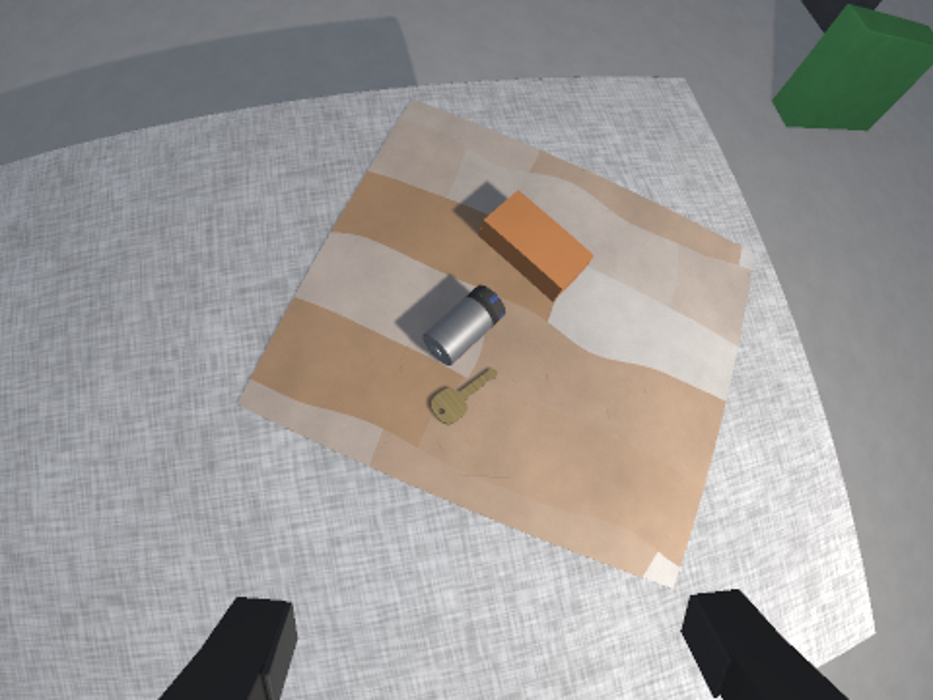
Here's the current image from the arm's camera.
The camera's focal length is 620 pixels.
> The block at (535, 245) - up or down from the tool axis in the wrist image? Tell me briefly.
Should be up.
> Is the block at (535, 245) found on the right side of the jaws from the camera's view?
Yes.
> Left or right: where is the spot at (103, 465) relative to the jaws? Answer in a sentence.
I'd say left.
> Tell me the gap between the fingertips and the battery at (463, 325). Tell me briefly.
About 11.0 inches straight-line.
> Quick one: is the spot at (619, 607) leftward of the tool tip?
No.
